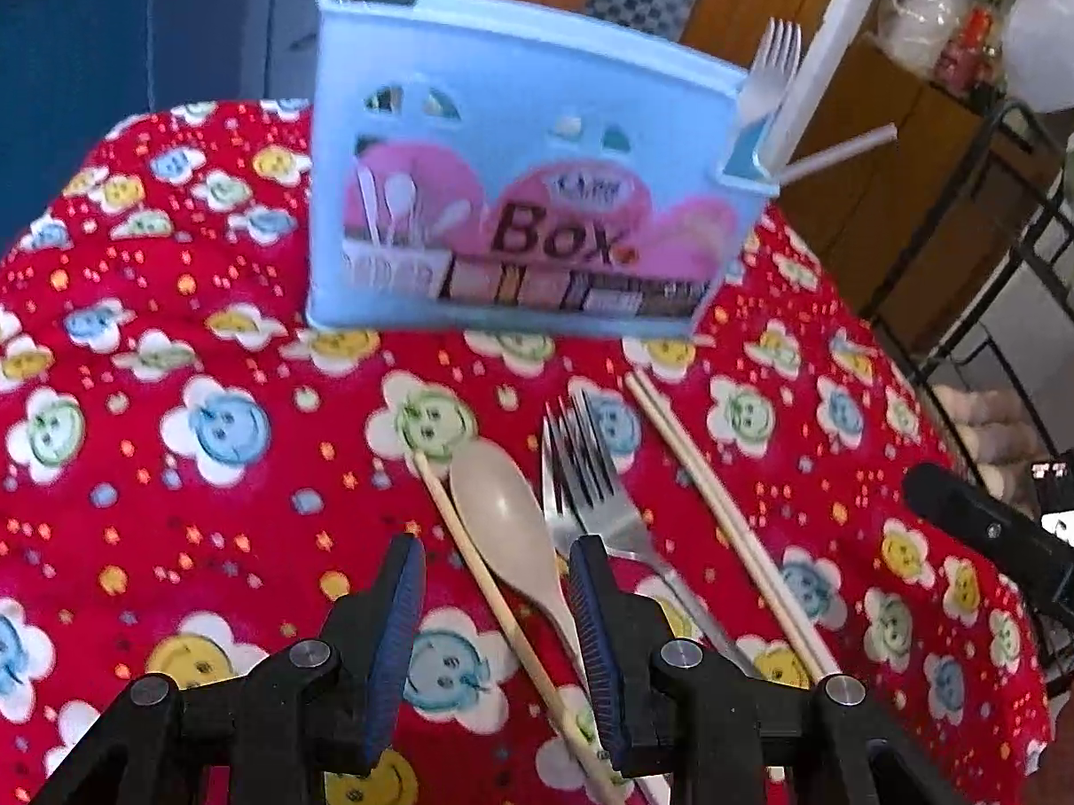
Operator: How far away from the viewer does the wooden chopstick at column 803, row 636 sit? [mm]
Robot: 174 mm
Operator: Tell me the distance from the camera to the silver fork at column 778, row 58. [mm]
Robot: 188 mm
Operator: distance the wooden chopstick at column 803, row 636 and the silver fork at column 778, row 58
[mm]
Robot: 246 mm
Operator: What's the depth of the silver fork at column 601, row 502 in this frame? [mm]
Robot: 198 mm
